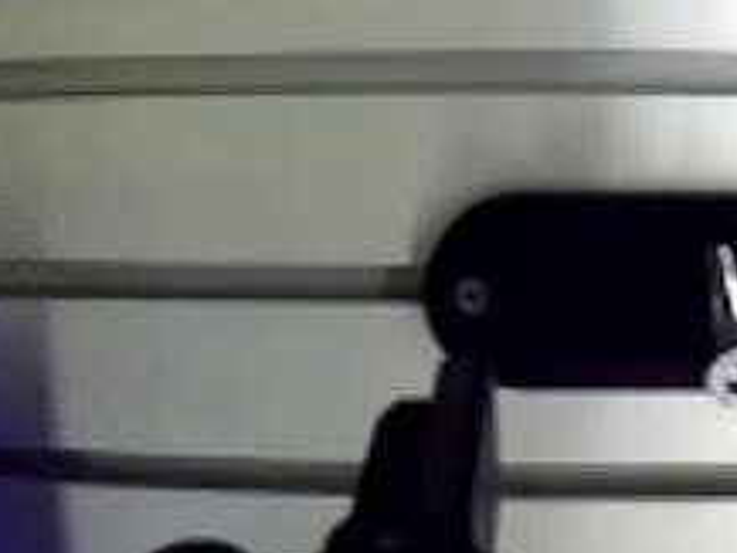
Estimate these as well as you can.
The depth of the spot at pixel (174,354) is 12.7 in.
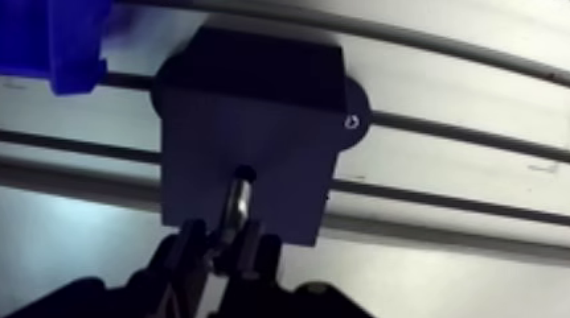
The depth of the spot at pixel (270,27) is 9.9 in.
